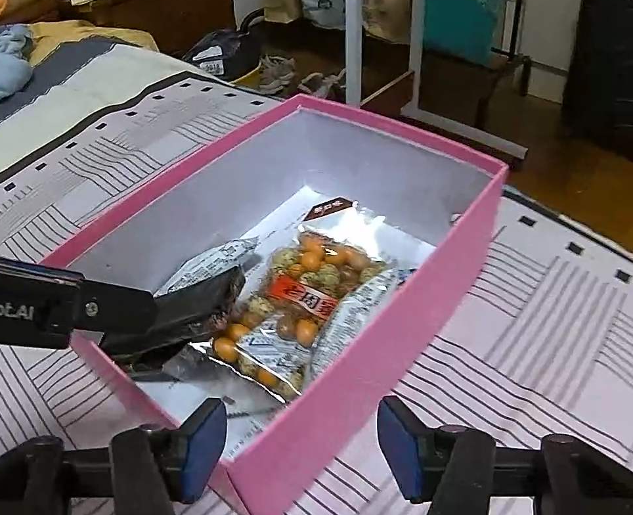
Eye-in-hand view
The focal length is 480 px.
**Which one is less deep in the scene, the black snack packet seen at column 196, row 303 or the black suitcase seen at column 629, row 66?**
Closer: the black snack packet

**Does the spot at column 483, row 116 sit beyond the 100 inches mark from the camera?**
No

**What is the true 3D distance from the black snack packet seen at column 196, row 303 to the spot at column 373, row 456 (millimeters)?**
I'd say 153 millimeters.

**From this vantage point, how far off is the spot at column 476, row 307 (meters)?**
About 0.387 meters from the camera.

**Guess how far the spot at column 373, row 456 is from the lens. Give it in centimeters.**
The spot at column 373, row 456 sits about 30.0 centimeters away.

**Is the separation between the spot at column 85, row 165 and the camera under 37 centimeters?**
No

